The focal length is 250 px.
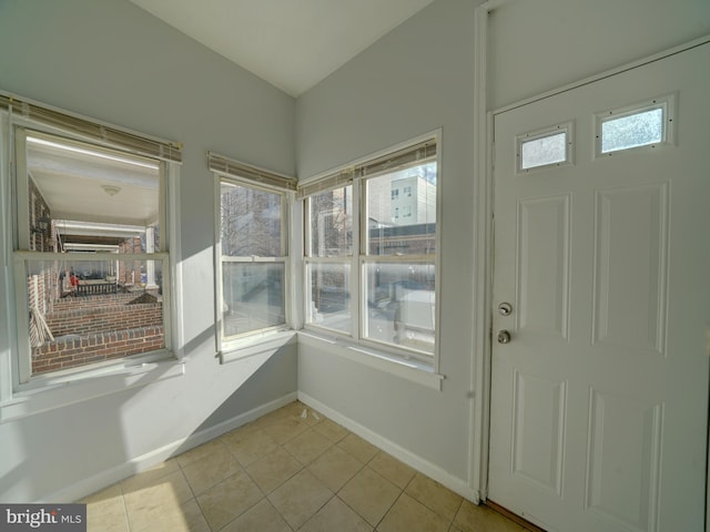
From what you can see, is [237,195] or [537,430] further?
[237,195]

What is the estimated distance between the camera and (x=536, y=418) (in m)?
1.29

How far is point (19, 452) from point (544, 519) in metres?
2.72

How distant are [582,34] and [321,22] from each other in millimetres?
1510

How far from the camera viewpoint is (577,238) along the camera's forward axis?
116 centimetres

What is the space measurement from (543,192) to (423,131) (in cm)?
79

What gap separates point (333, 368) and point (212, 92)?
2.44m

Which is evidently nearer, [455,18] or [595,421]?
[595,421]

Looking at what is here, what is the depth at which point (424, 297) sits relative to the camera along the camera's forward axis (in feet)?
5.72

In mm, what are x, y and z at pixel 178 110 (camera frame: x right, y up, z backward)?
(-1261, 1111, -1798)

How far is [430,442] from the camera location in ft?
5.33

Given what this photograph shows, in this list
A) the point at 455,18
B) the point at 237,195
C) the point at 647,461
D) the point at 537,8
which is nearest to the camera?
the point at 647,461

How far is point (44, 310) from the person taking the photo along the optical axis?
1.43 meters

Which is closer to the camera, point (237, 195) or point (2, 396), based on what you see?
point (2, 396)

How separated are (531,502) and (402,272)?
1.42 metres

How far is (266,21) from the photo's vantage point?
171cm

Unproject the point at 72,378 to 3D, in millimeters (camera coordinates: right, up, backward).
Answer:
(-1643, -655, -1469)

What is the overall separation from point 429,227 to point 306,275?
4.49ft

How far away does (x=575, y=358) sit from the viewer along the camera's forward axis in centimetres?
118

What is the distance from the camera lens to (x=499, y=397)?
1.39 metres

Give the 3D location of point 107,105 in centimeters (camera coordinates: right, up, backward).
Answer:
(-151, 98, -154)

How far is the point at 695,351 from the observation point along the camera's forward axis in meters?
0.95

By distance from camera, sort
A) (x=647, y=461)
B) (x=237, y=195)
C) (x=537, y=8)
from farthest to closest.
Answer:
1. (x=237, y=195)
2. (x=537, y=8)
3. (x=647, y=461)
